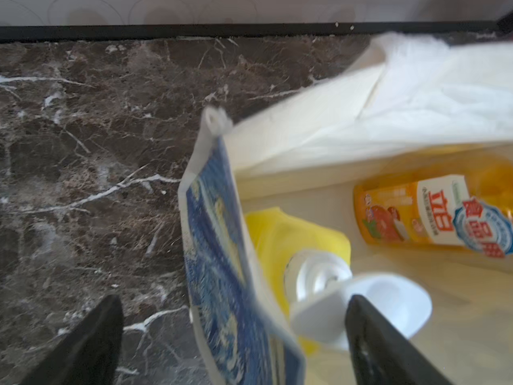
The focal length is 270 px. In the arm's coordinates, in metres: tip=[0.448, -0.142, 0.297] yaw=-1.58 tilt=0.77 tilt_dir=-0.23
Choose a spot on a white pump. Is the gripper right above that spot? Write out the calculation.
White pump: pixel (319, 312)
Spot straight below the gripper: (190, 257)
Offset right in the picture: about 0.029 m
Offset up in the picture: about -0.001 m
Picture right, in the arm's axes = (cos(yaw), sin(yaw)) = (cos(-1.58), sin(-1.58)) = (-0.009, -1.000)
Picture up, in the arm's axes = (-sin(yaw), cos(yaw)) = (1.000, -0.009)
Move = offset right * picture right + offset up * picture up = 0.029 * (-0.009, -1.000) + (-0.001) * (1.000, -0.009) = (-0.001, -0.029) m
Target = tip + move = (0.448, -0.142) + (-0.001, -0.029) = (0.447, -0.171) m
Distance to move = sqrt((-0.001)^2 + (-0.029)^2) = 0.029 m
Lined up (within 0.02 m)? 0.029 >= 0.02, so no
